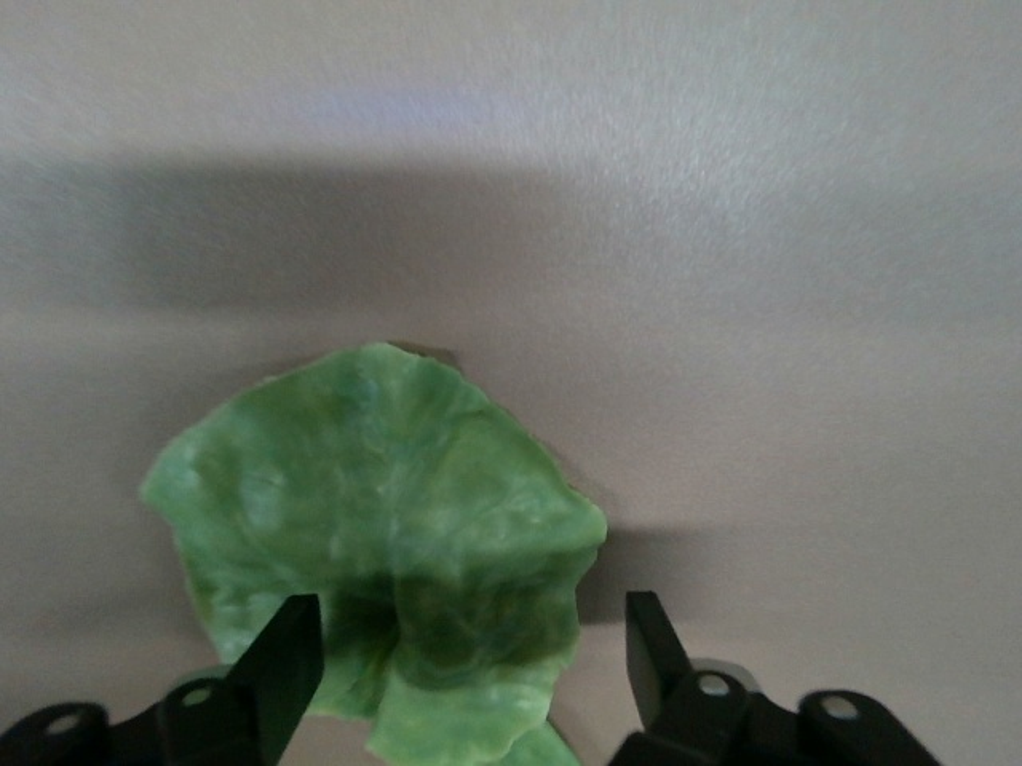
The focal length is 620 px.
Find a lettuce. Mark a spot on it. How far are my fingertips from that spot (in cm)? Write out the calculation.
Where the fingertips would meet: pixel (474, 610), depth: about 16.4 cm
Lettuce: pixel (384, 536), depth: about 13.0 cm
Ahead = object depth - fingertip depth = 13.0 - 16.4 = -3.4 cm
Right of the fingertips: about -1.7 cm
Down from the fingertips: about -2.8 cm
Distance = sqrt(ahead^2 + right^2 + down^2) = sqrt((-3.4)^2 + (-1.7)^2 + (-2.8)^2) = 4.7 cm
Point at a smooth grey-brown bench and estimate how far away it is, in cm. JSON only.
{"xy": [719, 241], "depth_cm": 13.5}
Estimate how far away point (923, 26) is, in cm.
12.4
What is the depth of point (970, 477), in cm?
15.5
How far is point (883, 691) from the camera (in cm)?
17.6
